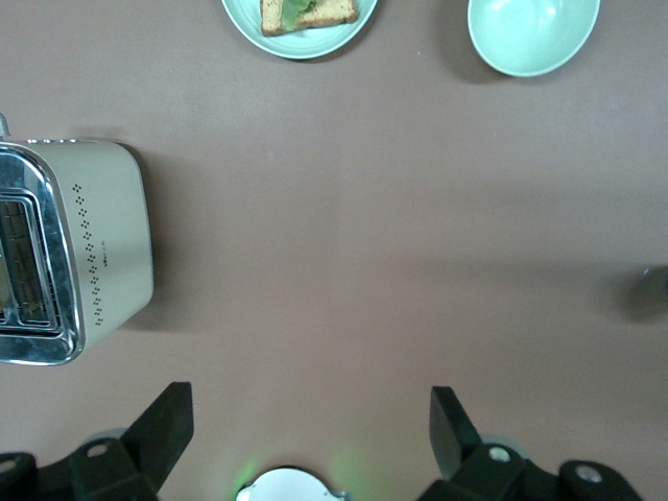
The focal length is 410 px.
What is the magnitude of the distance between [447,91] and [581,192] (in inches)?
8.74

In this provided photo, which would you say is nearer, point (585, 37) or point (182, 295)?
point (585, 37)

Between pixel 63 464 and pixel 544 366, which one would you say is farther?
pixel 544 366

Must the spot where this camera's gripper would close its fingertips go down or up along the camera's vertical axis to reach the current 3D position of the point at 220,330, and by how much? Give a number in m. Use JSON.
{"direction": "down", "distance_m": 0.055}

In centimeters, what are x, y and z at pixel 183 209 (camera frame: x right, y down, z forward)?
(-22.1, -6.6, 57.9)

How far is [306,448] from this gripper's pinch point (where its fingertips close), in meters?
0.582

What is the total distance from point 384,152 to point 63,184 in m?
0.370

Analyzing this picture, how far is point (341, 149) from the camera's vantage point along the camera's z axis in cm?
53.7

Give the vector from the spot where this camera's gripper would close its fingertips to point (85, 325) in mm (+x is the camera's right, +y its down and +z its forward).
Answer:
(-273, 17, 287)

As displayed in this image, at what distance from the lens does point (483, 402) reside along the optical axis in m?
0.628

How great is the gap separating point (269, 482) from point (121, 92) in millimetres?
647

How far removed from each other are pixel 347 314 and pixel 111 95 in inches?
17.55

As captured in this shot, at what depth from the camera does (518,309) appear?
581mm

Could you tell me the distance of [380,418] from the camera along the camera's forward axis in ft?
2.136

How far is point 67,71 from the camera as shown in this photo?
21.11 inches

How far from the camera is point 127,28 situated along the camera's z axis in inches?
20.28

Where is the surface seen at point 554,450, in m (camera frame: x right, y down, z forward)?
(0.349, 0.313, 0.642)

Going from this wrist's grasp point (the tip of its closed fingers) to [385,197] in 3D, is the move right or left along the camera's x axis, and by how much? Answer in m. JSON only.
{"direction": "right", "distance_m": 0.076}

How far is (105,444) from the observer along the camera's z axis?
0.352 ft

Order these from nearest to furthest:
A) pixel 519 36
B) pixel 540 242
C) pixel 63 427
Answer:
pixel 519 36, pixel 540 242, pixel 63 427

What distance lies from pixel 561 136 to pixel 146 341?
2.204 ft

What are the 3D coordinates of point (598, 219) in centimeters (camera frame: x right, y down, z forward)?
(34.9, -4.7, 53.5)

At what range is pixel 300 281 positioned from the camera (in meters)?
0.595

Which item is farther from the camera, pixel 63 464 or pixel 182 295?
pixel 182 295

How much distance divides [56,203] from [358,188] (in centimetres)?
34.6

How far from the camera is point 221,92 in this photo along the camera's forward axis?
1.735ft

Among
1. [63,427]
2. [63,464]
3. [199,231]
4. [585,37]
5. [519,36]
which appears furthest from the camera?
[63,427]
